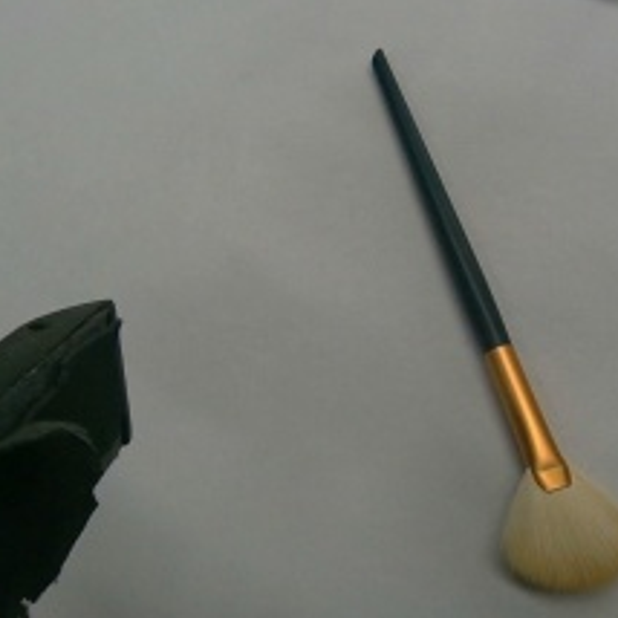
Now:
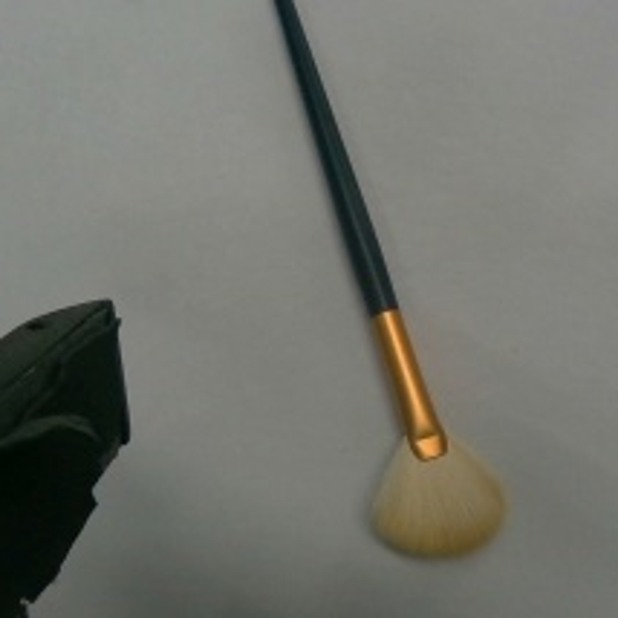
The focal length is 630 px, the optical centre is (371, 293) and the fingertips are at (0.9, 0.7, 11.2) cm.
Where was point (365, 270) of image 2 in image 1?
[476, 308]
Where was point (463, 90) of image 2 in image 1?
[555, 145]
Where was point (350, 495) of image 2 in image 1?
[475, 529]
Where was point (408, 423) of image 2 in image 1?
[530, 455]
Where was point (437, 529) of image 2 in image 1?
[569, 560]
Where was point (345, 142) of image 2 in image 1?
[447, 190]
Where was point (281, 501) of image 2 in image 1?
[405, 534]
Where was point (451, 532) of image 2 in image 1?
[584, 563]
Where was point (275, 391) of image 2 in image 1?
[393, 425]
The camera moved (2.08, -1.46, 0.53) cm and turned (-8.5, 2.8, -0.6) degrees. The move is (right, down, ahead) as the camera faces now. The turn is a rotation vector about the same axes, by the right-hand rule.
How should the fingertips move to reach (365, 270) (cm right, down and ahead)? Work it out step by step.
Same point in image 1: (476, 308)
Lens distortion: small
With the camera's turn undone = (476, 308) rotated by (8.5, -2.8, 0.6) degrees = (446, 215)
Shift in x = 446 - 365 = 81 px
Pixels from centre = 446 - 371 = 75 px
Depth = (focal length · move right - pixels from centre · move ahead) / shift = (630 · 2.08 - 75 · 0.53) / 81 = (1310.4 - 39.75) / 81 = 1270.65 / 81 = 15.7 cm
Right of the camera = (x - centre x) · depth / focal length = (365 - 371) · 15.7 / 630 = -0.1 cm
Down from the camera = (y - centre y) · depth / focal length = (270 - 293) · 15.7 / 630 = -0.6 cm
Offset = (right, down, depth) - fingertips = (-0.1, -0.6, 15.7) - (0.9, 0.7, 11.2) = (-1.0, -1.3, 4.5) cm
If I closed now, would that point be between the fingertips? no
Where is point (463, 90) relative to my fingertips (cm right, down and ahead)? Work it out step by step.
Same point in image 1: (555, 145)
Lens distortion: small
With the camera's turn undone = (555, 145) rotated by (8.5, -2.8, 0.6) degrees = (532, 47)
Shift in x = 532 - 463 = 69 px
Pixels from centre = 532 - 371 = 161 px
Depth = (focal length · move right - pixels from centre · move ahead) / shift = (630 · 2.08 - 161 · 0.53) / 69 = (1310.4 - 85.33) / 69 = 1225.07 / 69 = 17.8 cm
Right of the camera = (x - centre x) · depth / focal length = (463 - 371) · 17.8 / 630 = 2.6 cm
Down from the camera = (y - centre y) · depth / focal length = (90 - 293) · 17.8 / 630 = -5.7 cm
Offset = (right, down, depth) - fingertips = (2.6, -5.7, 17.8) - (0.9, 0.7, 11.2) = (1.7, -6.4, 6.6) cm
If I closed now, would that point be between the fingertips? no
